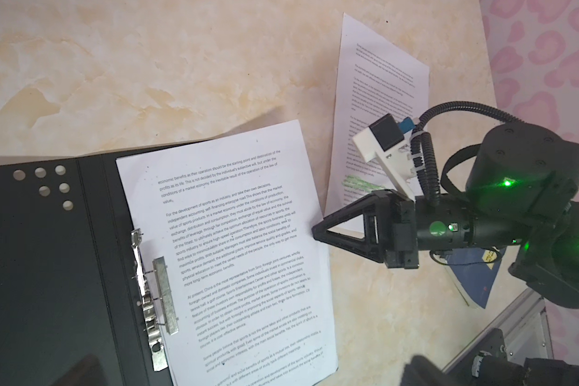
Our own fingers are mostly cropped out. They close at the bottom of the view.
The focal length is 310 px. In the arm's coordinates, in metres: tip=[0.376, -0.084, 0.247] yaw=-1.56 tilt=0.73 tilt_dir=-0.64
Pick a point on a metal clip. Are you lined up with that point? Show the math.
Metal clip: pixel (156, 345)
Spot straight below the gripper: (128, 274)
Gap right in the picture ≈ 0.028 m
Gap up in the picture ≈ -0.065 m
Picture right, in the arm's axes = (cos(yaw), sin(yaw)) = (cos(-1.56), sin(-1.56)) = (0.011, -1.000)
Picture up, in the arm's axes = (-sin(yaw), cos(yaw)) = (1.000, 0.011)
Move = gap right * picture right + gap up * picture up = 0.028 * (0.011, -1.000) + (-0.065) * (1.000, 0.011) = (-0.065, -0.029) m
Target = tip + move = (0.376, -0.084) + (-0.065, -0.029) = (0.311, -0.113) m
Length of the move = sqrt((-0.065)^2 + (-0.029)^2) = 0.071 m
Lined up (within 0.02 m)? 0.071 >= 0.02, so no
